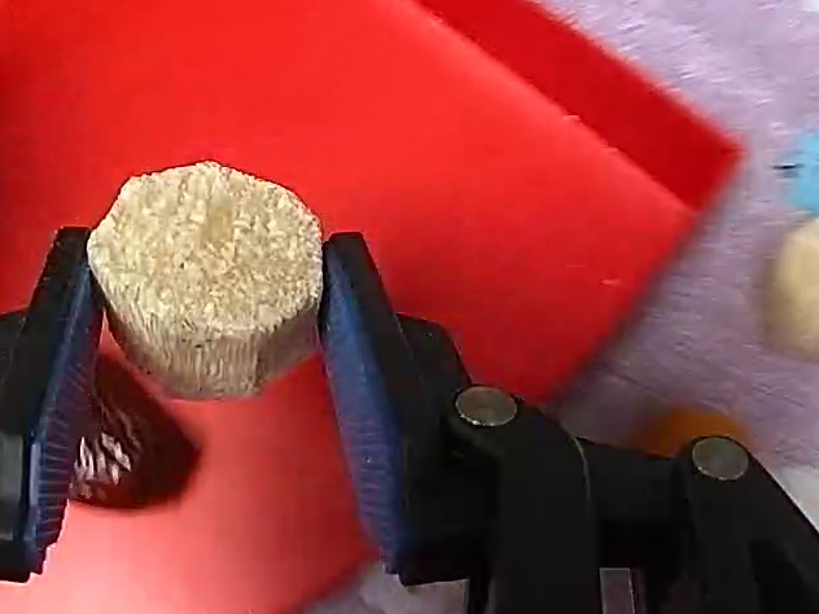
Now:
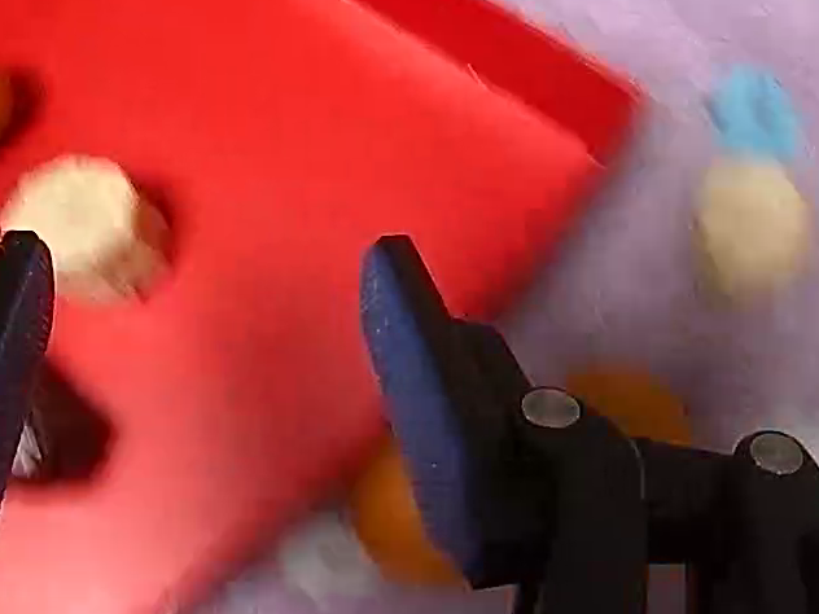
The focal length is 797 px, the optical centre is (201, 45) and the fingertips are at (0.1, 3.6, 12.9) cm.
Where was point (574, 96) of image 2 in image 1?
[664, 144]
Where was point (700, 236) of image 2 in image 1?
[774, 290]
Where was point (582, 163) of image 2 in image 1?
[671, 211]
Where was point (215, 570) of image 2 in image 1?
[296, 593]
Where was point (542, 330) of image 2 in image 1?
[627, 374]
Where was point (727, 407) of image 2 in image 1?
[785, 452]
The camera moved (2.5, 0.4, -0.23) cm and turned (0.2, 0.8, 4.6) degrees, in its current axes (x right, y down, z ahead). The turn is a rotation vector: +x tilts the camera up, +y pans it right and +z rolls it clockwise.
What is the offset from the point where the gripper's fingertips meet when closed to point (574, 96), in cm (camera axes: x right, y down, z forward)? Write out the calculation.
In image 1: (664, 144)
Lens distortion: too large to triangulate
Depth ≈ 16.8 cm
Right of the camera ≈ 8.5 cm
Down from the camera ≈ 1.2 cm
Offset = (right, down, depth) − fingertips = (8.5, 1.2, 16.8) − (0.1, 3.6, 12.9) = (8.4, -2.4, 3.9) cm
Would the fingertips close on that exact spot? no
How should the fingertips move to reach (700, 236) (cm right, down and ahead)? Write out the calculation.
In image 1: (774, 290)
Lens distortion: too large to triangulate
Depth ≈ 14.2 cm
Right of the camera ≈ 10.6 cm
Down from the camera ≈ 4.1 cm
Offset = (right, down, depth) − fingertips = (10.6, 4.1, 14.2) − (0.1, 3.6, 12.9) = (10.5, 0.5, 1.3) cm
Would the fingertips close on that exact spot? no
